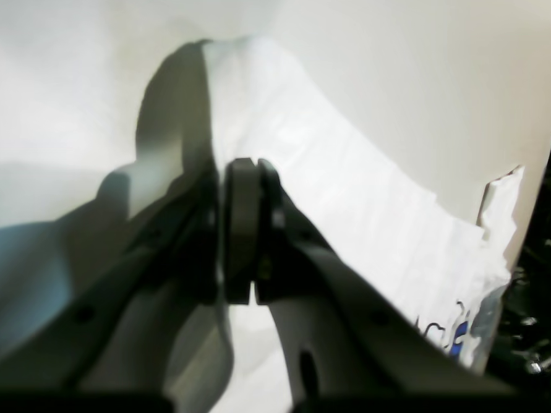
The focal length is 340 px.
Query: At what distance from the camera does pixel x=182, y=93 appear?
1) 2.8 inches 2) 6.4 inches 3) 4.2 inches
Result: 3)
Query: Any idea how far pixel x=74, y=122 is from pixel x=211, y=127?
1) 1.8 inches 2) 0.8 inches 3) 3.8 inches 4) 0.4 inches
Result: 1)
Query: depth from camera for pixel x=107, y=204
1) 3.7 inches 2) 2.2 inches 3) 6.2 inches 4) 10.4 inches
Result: 1)
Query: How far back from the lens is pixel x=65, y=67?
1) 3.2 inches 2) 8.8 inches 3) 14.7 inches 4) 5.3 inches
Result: 1)
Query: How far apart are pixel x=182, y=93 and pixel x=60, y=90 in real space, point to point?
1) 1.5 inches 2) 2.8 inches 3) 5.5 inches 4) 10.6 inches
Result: 1)
